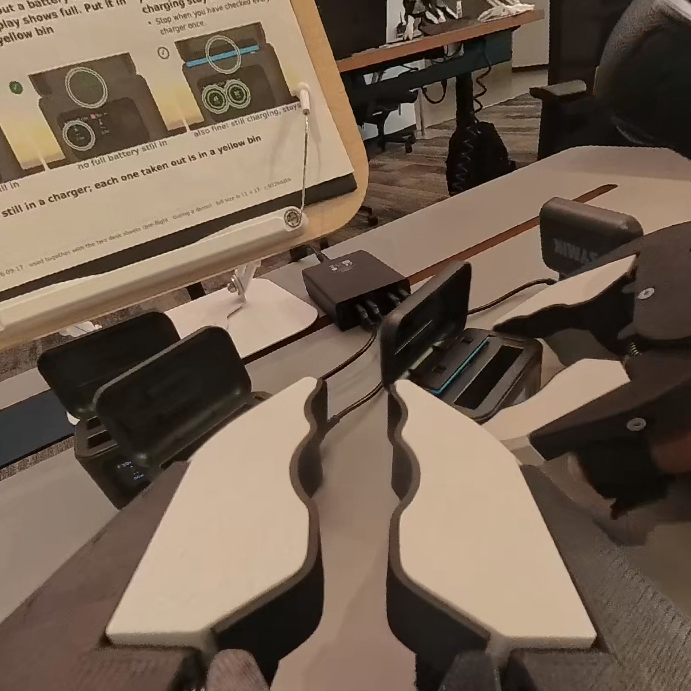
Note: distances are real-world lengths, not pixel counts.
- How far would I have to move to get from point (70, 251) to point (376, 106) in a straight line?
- approximately 4673 mm
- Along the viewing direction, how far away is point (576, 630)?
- approximately 57 mm
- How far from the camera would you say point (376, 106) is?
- approximately 4494 mm
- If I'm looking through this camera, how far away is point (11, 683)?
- approximately 52 mm
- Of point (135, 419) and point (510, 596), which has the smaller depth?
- point (510, 596)
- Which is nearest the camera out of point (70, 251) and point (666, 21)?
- point (666, 21)
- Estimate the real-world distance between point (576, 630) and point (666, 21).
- approximately 137 mm
